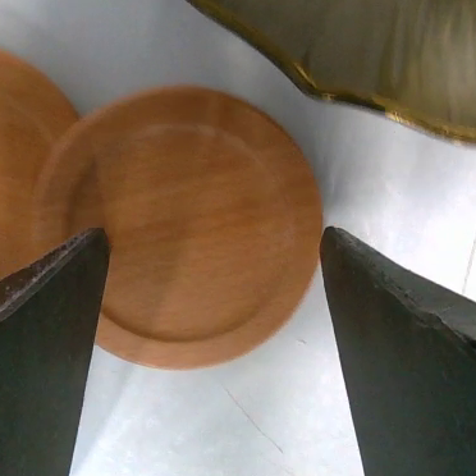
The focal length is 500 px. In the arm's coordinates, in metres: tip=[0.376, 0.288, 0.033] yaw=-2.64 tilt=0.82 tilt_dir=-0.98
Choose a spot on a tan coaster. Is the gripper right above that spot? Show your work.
Tan coaster: pixel (201, 191)
Spot straight below the gripper: (216, 235)
Gap right in the picture ≈ -0.004 m
Gap up in the picture ≈ 0.015 m
Picture right, in the arm's axes = (cos(yaw), sin(yaw)) = (cos(-2.64), sin(-2.64)) = (-0.877, -0.481)
Picture up, in the arm's axes = (-sin(yaw), cos(yaw)) = (0.481, -0.877)
Move = gap right × picture right + gap up × picture up = -0.004 × (-0.877, -0.481) + 0.015 × (0.481, -0.877) = (0.011, -0.011) m
Target = tip + move = (0.376, 0.288) + (0.011, -0.011) = (0.387, 0.277) m
Distance to move = √(0.011² + (-0.011)²) = 0.016 m
Lined up (within 0.02 m)? 0.016 < 0.02, so yes
